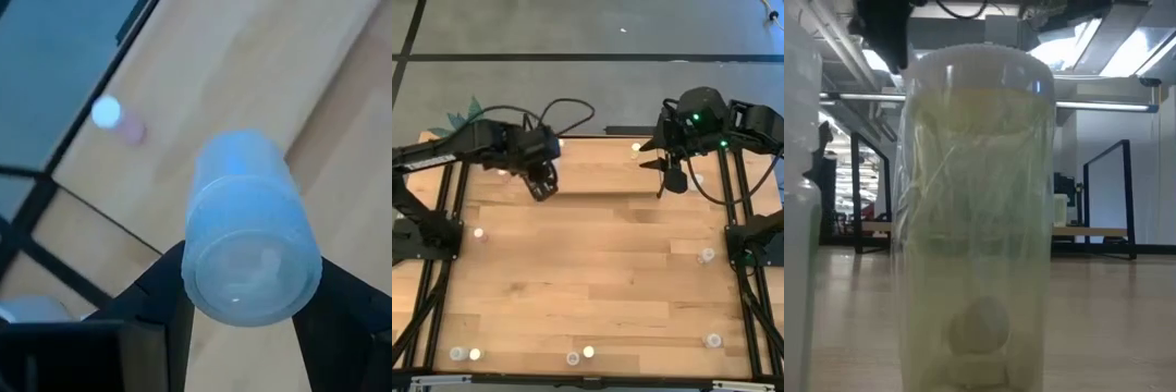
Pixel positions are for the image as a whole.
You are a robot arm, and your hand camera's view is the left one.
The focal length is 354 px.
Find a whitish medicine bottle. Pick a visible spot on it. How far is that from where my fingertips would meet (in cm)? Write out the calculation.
Where the fingertips would meet: at (247, 261), depth ≈ 11.0 cm
Whitish medicine bottle: at (250, 256), depth ≈ 7.3 cm
Forward = object depth - fingertip depth = 7.3 - 11.0 = -3.7 cm
Right of the fingertips ≈ -0.3 cm
Down from the fingertips ≈ -0.7 cm
Distance = sqrt(forward^2 + right^2 + down^2) = sqrt((-3.7)^2 + (-0.3)^2 + (-0.7)^2) = 3.8 cm
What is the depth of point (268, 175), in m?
0.09
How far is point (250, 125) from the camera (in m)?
0.34
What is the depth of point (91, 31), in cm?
143.6
